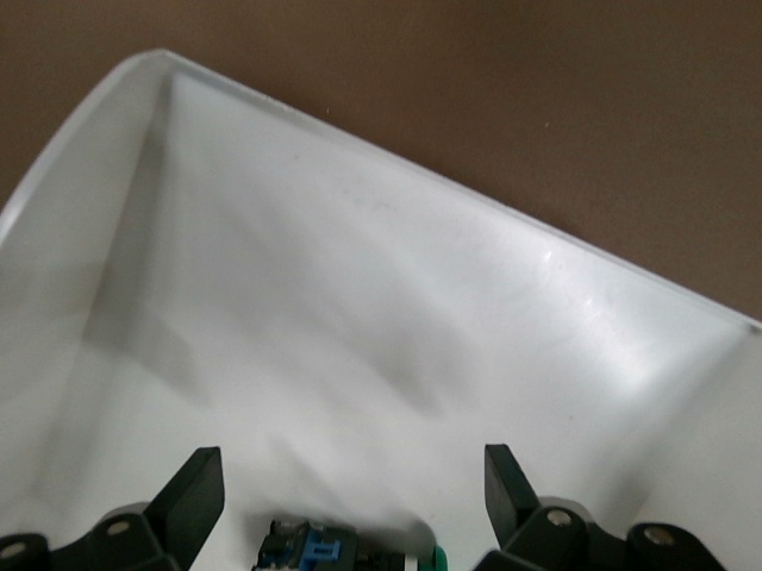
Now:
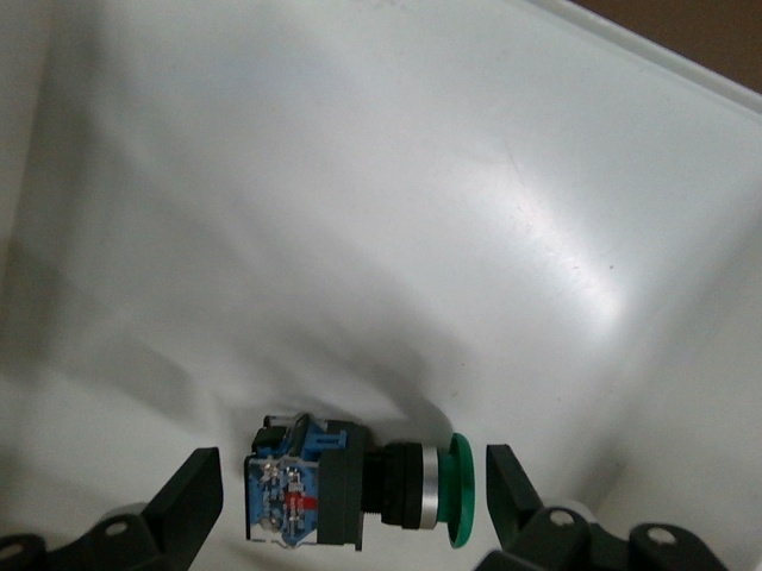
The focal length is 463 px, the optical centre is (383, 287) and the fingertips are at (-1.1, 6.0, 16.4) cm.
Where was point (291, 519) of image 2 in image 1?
out of view
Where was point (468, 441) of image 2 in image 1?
[445, 554]
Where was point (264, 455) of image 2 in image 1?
[268, 562]
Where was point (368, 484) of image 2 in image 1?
out of view
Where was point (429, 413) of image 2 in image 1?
[416, 527]
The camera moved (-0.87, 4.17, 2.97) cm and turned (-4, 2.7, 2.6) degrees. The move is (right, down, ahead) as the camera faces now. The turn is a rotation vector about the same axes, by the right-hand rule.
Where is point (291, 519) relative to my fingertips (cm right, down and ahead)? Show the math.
In image 1: out of view, so can't triangulate
Estimated depth ≈ 15.4 cm
Right of the camera = (x - centre x) · depth / focal length = (291 - 383) · 15.4 / 463 = -3.1 cm
Down from the camera = (y - centre y) · depth / focal length = (519 - 287) · 15.4 / 463 = 7.7 cm
From the fingertips = (right, down, depth) - fingertips = (-3.1, 7.7, 15.4) - (-1.1, 6.0, 16.4) = (-2.0, 1.7, -1.0) cm
Between the fingers? maybe
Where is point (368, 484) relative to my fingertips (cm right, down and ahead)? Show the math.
In image 1: out of view, so can't triangulate
Estimated depth ≈ 15.9 cm
Right of the camera = (x - centre x) · depth / focal length = (368 - 383) · 15.9 / 463 = -0.5 cm
Down from the camera = (y - centre y) · depth / focal length = (484 - 287) · 15.9 / 463 = 6.8 cm
From the fingertips = (right, down, depth) - fingertips = (-0.5, 6.8, 15.9) - (-1.1, 6.0, 16.4) = (0.6, 0.8, -0.5) cm
Between the fingers? yes
